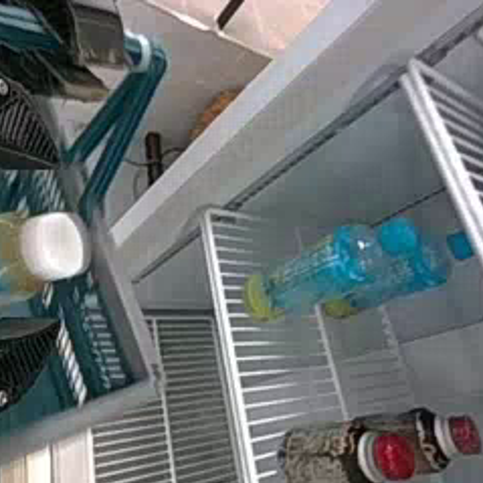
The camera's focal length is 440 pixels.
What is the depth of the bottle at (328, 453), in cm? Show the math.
Actual span ≈ 13.4 cm
Opposite edges: (277, 453), (413, 453)
Span in the image = 413 - 277 = 136 px
Depth = focal length × actual span / span in the image = 440 × 13.4 / 136 = 43.4 cm
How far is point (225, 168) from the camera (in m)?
0.496
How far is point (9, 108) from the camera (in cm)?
14.6
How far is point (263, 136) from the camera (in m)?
0.450
